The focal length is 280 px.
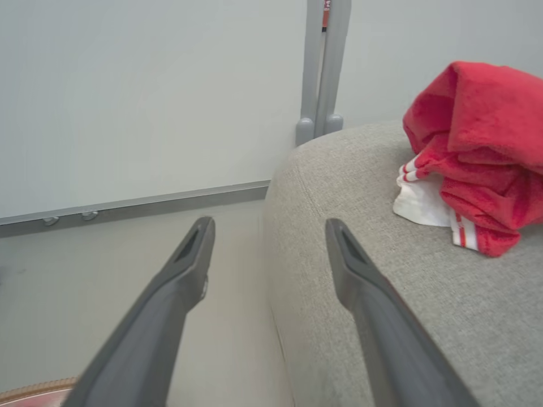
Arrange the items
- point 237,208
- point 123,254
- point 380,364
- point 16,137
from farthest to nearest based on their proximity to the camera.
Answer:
point 237,208
point 123,254
point 16,137
point 380,364

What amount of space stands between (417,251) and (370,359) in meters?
0.15

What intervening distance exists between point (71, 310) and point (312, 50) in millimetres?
679

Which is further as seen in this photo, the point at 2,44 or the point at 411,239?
the point at 2,44

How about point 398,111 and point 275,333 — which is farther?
point 398,111

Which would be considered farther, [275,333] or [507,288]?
[275,333]

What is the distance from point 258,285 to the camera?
543mm

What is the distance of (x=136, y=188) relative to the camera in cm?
61.9

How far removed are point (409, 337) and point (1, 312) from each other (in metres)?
0.73

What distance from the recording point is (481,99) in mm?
176

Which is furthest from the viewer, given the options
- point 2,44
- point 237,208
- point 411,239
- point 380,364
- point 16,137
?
point 237,208

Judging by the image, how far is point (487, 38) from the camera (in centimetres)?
57.2

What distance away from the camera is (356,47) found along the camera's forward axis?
538 mm

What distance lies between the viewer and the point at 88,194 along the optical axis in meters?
0.60

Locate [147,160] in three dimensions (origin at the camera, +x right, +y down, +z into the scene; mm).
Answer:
(-265, -93, 582)

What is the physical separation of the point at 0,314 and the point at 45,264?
12.1 cm

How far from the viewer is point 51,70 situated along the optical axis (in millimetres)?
438

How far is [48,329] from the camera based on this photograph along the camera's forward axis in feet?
1.58

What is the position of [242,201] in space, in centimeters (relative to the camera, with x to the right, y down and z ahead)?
(-7.5, -0.6, 72.3)

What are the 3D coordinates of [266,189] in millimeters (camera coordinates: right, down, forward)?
(-13, -35, 705)

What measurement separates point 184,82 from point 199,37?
81 millimetres

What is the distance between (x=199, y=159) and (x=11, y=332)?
1.594ft

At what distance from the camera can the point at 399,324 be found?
0.225ft
